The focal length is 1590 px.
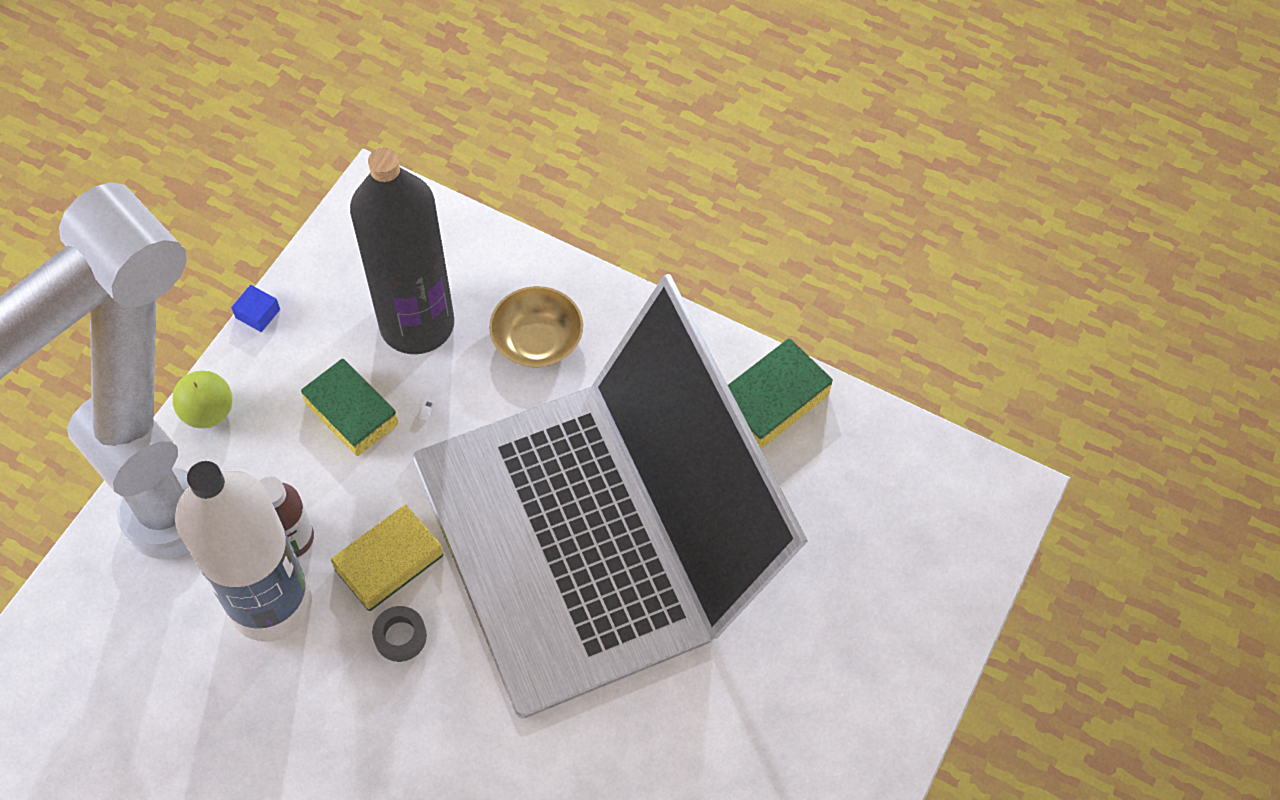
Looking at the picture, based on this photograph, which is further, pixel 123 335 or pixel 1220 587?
pixel 1220 587

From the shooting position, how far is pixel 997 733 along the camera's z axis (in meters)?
2.38

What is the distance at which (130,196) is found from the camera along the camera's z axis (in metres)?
1.35

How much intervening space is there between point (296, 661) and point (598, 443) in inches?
15.69

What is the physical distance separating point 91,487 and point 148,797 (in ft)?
3.53

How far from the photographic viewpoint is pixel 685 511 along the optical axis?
1668mm

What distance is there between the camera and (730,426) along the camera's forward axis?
5.199 ft

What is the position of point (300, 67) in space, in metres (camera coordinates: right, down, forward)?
(-0.633, -0.620, 2.961)

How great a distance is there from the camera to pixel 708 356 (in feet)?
5.27

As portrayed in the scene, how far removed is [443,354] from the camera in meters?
1.82

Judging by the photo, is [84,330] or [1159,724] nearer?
[1159,724]

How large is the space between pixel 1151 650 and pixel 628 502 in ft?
3.66

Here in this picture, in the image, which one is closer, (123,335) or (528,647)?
(123,335)

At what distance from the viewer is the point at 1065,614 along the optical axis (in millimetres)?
2476

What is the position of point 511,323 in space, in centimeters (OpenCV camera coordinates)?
(-14.9, -8.9, 183.8)

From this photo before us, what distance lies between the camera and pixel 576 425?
177.0cm

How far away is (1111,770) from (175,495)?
145.4 centimetres
